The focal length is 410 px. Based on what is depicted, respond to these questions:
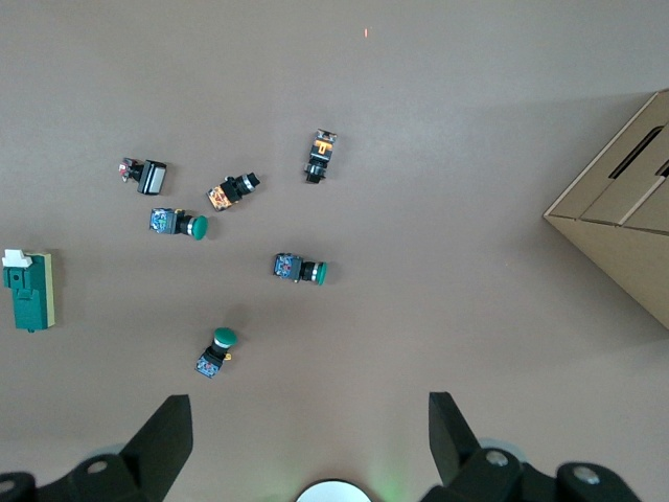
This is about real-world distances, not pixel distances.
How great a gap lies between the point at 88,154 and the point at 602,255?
0.786m

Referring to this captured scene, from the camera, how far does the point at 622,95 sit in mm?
600

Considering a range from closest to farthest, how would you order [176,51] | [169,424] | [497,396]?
[169,424] < [176,51] < [497,396]

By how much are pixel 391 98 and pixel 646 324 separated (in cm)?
55.8

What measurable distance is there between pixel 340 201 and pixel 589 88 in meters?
0.408

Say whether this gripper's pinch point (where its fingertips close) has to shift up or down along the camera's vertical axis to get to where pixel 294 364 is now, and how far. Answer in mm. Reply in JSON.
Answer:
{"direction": "down", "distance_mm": 127}

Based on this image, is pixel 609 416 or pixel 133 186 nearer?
pixel 133 186

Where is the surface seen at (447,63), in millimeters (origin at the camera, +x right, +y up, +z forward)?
(164, 280, 594)

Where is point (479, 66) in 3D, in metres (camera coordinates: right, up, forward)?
(0.210, 0.276, 0.594)

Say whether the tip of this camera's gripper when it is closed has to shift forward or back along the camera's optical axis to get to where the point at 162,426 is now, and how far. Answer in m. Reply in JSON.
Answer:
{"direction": "back", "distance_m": 0.038}

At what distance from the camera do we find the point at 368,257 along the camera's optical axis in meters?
0.645

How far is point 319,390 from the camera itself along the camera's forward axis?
0.685m

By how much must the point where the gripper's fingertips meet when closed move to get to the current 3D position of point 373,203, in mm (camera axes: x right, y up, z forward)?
(68, 136, 466)

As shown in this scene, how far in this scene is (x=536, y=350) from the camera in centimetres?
67.2

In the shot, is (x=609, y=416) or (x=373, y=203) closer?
(x=373, y=203)

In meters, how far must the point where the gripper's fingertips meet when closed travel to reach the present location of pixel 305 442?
0.605

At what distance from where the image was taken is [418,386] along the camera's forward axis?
68.3cm

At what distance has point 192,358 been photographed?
0.676 metres

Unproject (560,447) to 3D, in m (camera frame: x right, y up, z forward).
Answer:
(0.392, -0.341, 0.702)

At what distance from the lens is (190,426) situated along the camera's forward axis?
0.493 feet

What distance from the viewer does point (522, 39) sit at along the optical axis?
58.7 centimetres

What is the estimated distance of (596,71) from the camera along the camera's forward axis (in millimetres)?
594

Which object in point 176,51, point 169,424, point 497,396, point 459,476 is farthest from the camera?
point 497,396

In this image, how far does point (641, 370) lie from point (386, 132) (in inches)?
23.07

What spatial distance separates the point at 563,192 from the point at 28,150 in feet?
2.721

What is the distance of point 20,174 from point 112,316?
0.857 ft

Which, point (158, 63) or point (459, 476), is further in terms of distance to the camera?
point (158, 63)
